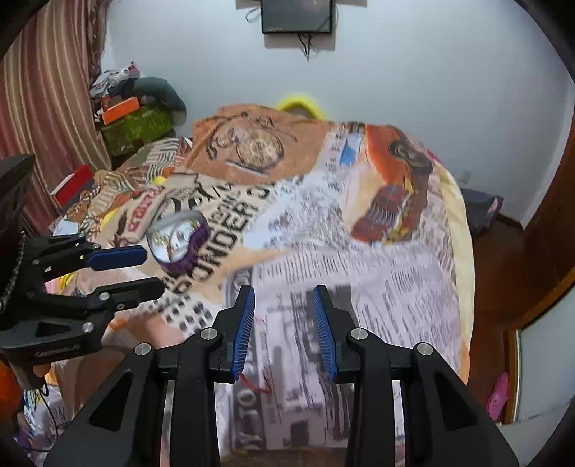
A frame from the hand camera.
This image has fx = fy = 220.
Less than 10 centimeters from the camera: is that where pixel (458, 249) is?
No.
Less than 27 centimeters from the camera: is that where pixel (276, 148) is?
No.
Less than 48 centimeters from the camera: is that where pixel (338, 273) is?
Yes.
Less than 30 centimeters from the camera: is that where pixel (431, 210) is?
No.
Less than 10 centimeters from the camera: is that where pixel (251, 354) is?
No.
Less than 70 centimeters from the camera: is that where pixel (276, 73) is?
No.
